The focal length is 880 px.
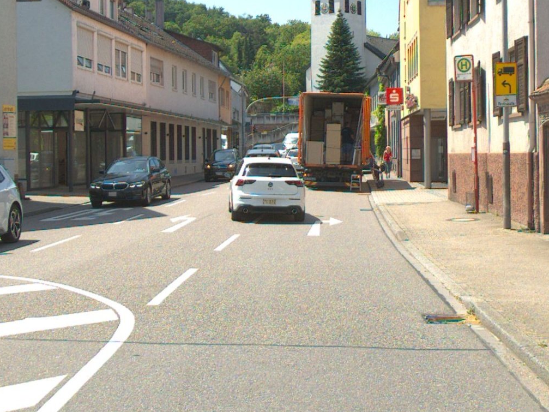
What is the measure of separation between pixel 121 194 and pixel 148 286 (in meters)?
17.3

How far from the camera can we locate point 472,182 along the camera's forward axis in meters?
23.6

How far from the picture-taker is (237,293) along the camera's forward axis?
9917 millimetres

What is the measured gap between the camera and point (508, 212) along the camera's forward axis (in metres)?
19.2

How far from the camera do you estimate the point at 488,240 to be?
51.5ft

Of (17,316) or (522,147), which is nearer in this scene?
(17,316)

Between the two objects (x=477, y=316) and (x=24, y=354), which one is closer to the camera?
(x=24, y=354)

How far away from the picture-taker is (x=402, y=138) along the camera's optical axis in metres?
47.6

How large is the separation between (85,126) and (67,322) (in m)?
29.6

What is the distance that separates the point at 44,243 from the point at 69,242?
0.48 meters

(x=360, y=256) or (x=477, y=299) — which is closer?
(x=477, y=299)

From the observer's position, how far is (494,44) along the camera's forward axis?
67.5ft

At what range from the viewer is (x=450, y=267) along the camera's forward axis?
12.3 metres

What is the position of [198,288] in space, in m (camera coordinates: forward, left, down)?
(10.39, 0.89, 0.91)

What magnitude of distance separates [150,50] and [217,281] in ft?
121

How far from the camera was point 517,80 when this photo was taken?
665 inches

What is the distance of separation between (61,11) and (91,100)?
151 inches

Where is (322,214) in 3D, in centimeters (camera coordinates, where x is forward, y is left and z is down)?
(2331, -127, 21)

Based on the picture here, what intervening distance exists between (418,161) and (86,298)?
3304 centimetres

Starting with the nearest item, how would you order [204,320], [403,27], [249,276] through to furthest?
[204,320] < [249,276] < [403,27]

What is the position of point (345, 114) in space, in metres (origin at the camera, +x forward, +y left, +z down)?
(41.80, -3.41, -4.17)

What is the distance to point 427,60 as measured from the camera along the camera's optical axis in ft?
115

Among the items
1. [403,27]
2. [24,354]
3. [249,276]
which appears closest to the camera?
[24,354]
